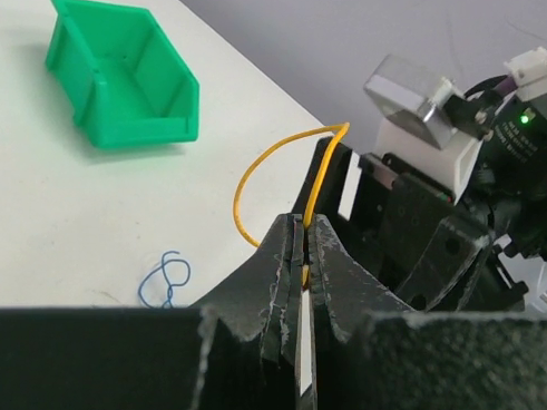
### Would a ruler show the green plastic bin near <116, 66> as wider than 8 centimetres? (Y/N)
Y

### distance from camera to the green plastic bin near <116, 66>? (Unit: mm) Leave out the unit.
620

